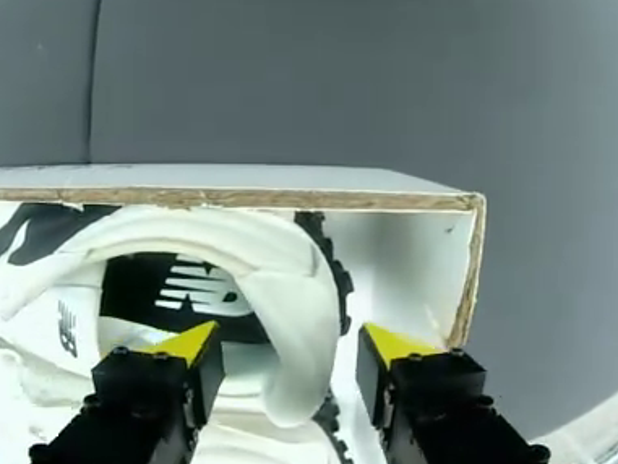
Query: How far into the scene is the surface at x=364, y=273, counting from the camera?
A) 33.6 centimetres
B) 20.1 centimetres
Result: B
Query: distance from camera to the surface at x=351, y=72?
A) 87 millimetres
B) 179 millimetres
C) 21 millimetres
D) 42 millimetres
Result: B
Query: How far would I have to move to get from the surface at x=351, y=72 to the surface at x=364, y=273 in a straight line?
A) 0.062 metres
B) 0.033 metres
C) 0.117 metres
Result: C
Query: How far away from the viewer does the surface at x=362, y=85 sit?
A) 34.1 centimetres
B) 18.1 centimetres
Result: B
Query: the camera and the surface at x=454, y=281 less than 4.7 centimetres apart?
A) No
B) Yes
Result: A
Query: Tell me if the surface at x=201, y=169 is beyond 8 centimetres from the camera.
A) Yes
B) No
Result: A
